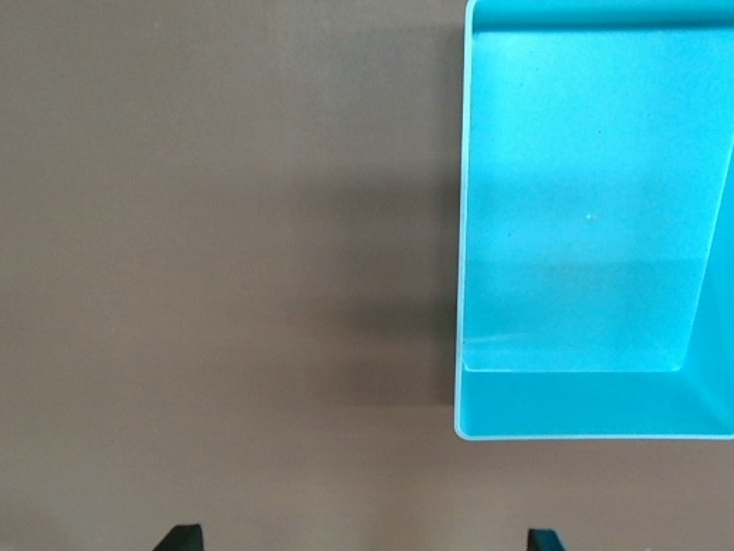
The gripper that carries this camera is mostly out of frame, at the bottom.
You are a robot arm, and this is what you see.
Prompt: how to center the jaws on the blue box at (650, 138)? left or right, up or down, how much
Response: 21.5 cm right, then 19.4 cm up

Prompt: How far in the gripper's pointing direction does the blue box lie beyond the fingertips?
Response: approx. 30.8 cm

